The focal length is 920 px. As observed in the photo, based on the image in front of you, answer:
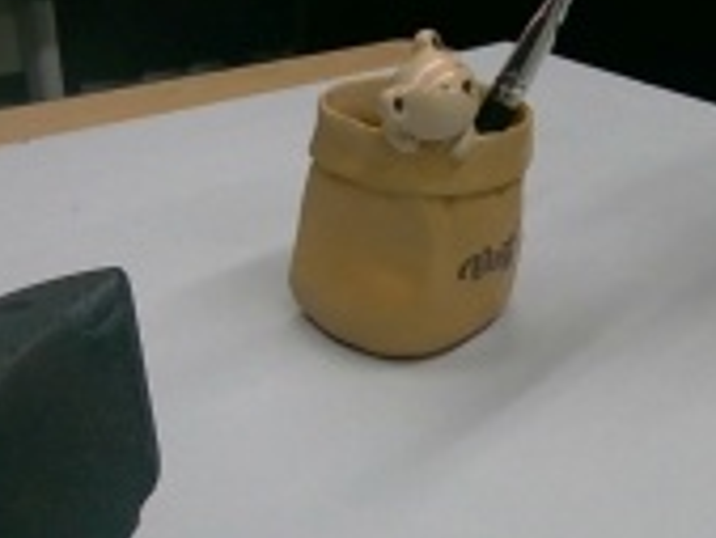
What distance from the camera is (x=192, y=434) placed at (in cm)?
28.5

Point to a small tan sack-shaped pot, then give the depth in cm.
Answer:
(413, 226), 30.0 cm

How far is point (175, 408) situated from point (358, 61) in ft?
1.509

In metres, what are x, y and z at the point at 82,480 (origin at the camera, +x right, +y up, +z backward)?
(-0.021, -0.017, -0.078)

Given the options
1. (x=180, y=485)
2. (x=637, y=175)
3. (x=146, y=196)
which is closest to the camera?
(x=180, y=485)

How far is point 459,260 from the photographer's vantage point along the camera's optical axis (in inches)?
12.12

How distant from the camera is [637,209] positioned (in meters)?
0.462

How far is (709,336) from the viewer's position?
347mm

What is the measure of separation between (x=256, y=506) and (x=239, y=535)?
1.2 centimetres

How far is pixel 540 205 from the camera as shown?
1.504ft

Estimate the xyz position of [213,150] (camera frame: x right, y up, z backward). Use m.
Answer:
(-0.070, 0.059, -0.494)

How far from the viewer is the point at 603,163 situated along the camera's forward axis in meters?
0.519

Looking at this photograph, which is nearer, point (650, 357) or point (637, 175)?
point (650, 357)

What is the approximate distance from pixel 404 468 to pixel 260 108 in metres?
0.337

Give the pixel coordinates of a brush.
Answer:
[540,27]

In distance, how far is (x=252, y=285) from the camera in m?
0.369

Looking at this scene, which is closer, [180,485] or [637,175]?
[180,485]

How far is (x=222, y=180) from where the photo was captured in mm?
460

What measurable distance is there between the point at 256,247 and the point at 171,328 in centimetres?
7.1
